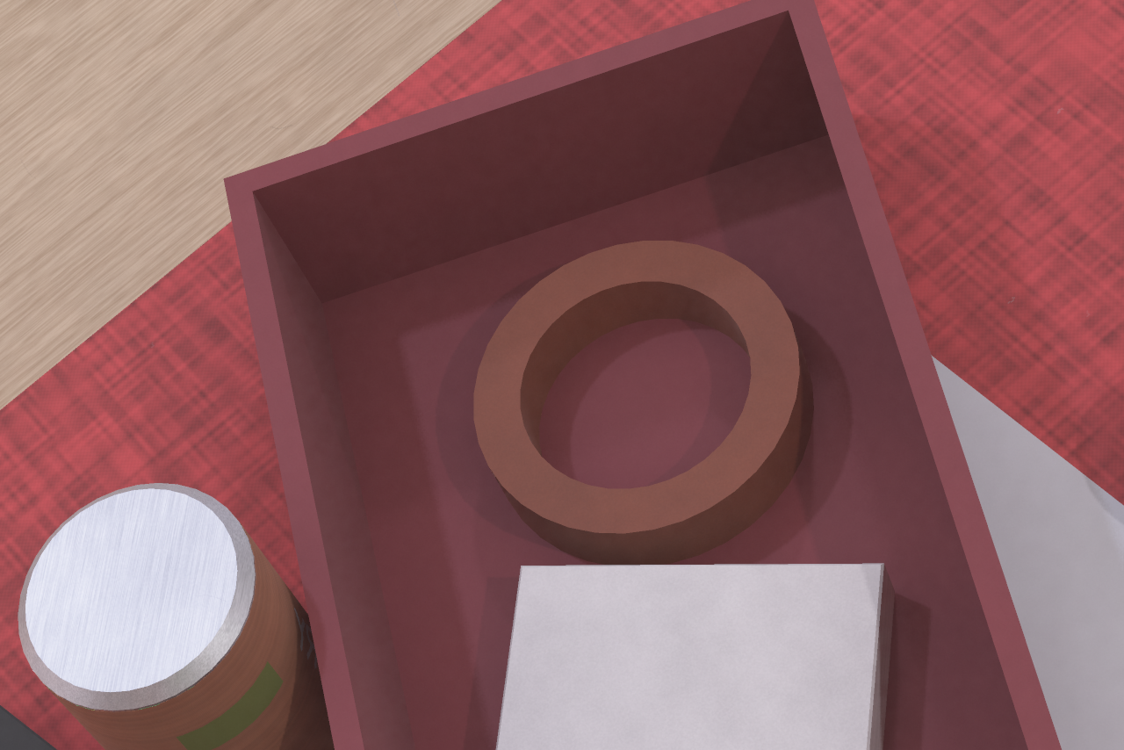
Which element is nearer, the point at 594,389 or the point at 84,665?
the point at 84,665

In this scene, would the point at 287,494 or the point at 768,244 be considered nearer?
the point at 287,494

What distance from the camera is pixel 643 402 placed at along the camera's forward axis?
3.526ft

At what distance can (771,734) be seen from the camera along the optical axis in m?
0.981

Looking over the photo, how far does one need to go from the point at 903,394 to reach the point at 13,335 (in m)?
1.058

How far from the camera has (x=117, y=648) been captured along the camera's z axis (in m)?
0.954

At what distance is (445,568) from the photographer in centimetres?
106.3

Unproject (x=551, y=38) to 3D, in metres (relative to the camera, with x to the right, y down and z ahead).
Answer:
(-0.004, -0.119, 1.164)

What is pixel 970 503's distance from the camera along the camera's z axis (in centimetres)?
94.5

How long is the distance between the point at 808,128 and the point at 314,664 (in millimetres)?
253

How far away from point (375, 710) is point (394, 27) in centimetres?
111.1

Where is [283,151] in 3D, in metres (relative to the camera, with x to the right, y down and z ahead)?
(-0.172, -0.138, 2.028)

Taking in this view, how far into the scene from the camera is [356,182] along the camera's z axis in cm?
107.5

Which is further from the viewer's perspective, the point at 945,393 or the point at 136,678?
the point at 945,393

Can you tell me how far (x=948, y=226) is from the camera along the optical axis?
1083mm

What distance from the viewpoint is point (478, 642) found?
1046 millimetres

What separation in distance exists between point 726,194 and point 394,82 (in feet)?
3.107

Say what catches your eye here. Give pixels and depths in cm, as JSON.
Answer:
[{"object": "can", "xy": [171, 629], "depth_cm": 95.2}]
